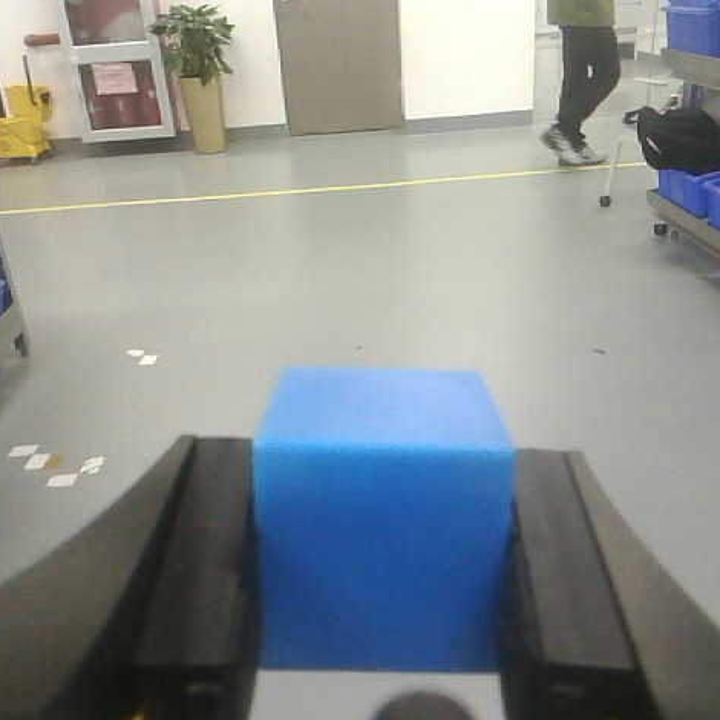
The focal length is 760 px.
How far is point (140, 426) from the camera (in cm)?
204.1
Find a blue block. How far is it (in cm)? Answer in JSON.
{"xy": [385, 466], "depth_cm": 9.6}
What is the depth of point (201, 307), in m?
2.753
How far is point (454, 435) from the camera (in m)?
0.097
